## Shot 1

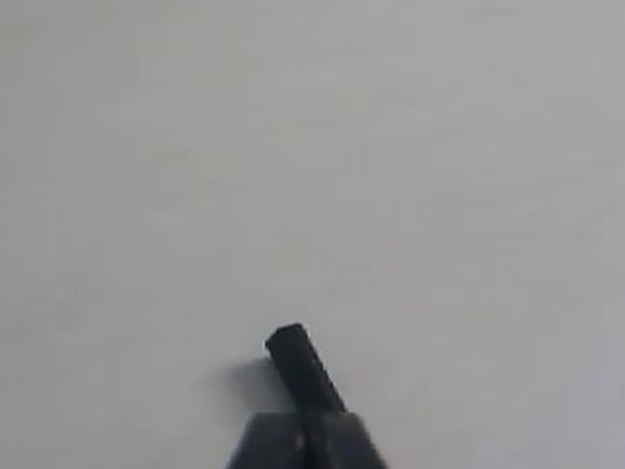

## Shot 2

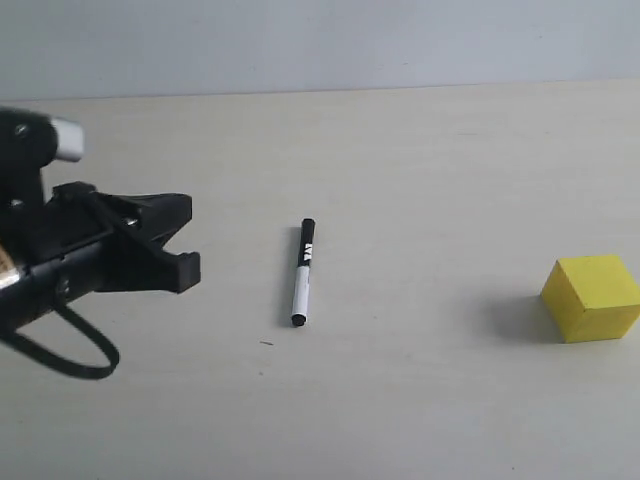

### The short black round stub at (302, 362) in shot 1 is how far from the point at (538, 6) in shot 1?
34.3 centimeters.

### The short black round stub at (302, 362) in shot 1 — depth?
35.0 centimeters.

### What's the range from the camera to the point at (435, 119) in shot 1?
48.7 centimeters.

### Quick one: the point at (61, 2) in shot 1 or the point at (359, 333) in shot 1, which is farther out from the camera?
The point at (61, 2) in shot 1.

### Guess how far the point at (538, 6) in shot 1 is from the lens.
59.8 centimeters.

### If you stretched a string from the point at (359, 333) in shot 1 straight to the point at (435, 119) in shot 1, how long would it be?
15.9 centimeters.

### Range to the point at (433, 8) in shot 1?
57.5 centimeters.

